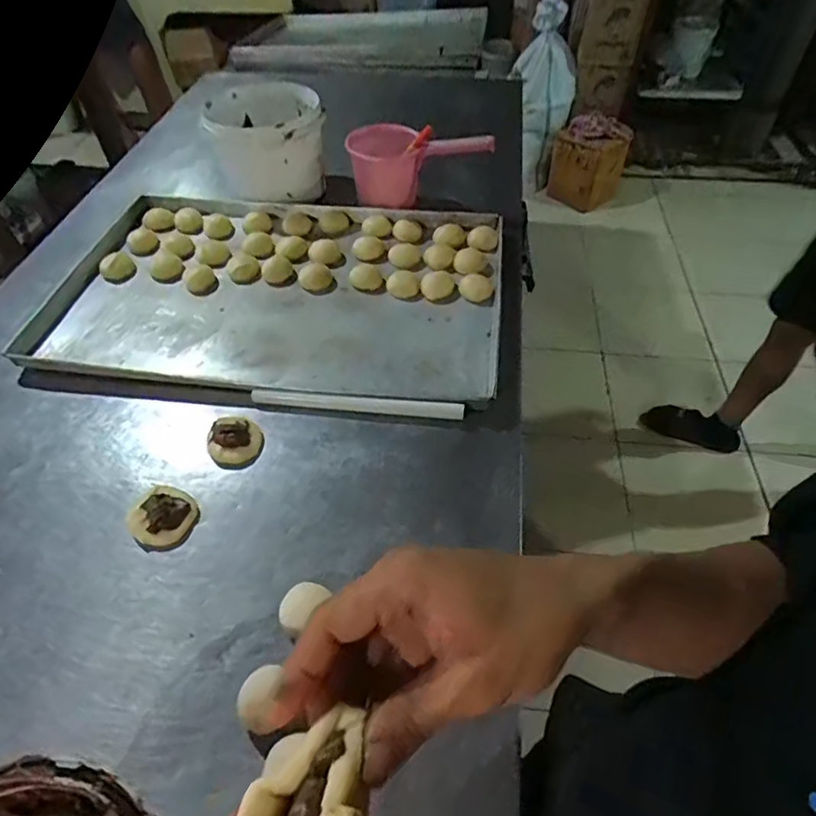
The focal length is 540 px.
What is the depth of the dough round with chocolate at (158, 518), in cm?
64.2
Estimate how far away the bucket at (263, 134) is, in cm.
105.1
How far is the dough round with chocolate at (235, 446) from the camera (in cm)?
70.1
